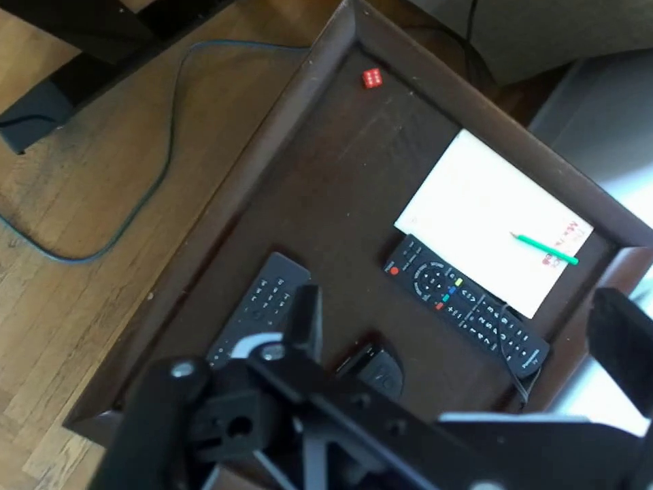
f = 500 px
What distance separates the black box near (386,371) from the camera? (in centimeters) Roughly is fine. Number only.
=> 51
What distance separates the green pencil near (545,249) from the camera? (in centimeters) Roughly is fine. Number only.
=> 53
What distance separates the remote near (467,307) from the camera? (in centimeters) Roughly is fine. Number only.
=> 53
